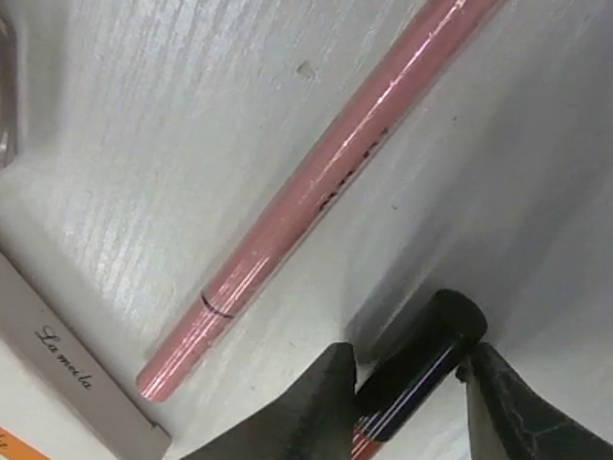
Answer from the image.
Q1. Checking: how far is point column 350, row 48 from my camera right now in cm?
A1. Somewhere near 11.8 centimeters.

Q2. Pick the farther one: point column 152, row 338 or point column 340, row 31.
A2. It would be point column 152, row 338.

Q3. So how far is point column 152, row 338 from point column 340, row 31 in cm?
A3. It comes to 8.8 centimeters.

Q4. Has point column 572, row 220 got more than 5.6 centimeters of space between it and the camera?
A4. yes

Q5. What's the camera's distance to point column 124, row 14 in cm?
A5. About 12.6 centimeters from the camera.

Q6. I want to know how far point column 468, row 207 is from the camera. [cm]
A6. It's 12.7 centimeters away.

Q7. Give the depth of point column 485, row 263 relative to the camera. [cm]
A7. Approximately 13.3 centimeters.

